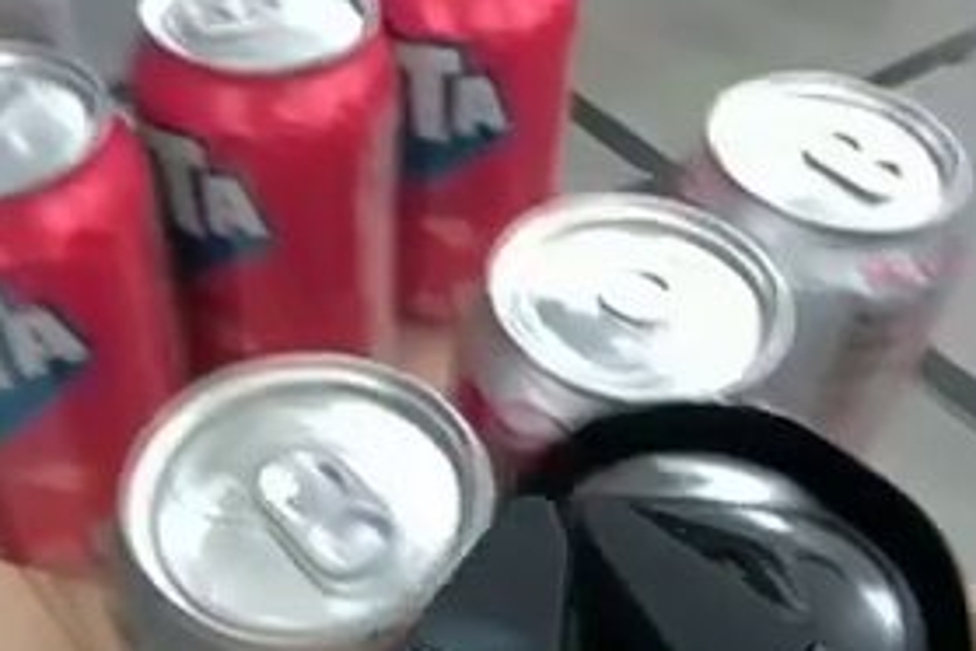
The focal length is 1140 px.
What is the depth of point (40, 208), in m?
0.219
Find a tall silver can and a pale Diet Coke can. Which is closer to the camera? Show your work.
Tall silver can: pixel (827, 169), depth ~ 23.4 cm
Pale Diet Coke can: pixel (634, 309), depth ~ 20.2 cm
Depths: 20.2 < 23.4
Closer to the camera: pale Diet Coke can
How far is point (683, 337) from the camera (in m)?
0.198
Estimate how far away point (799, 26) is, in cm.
236.0
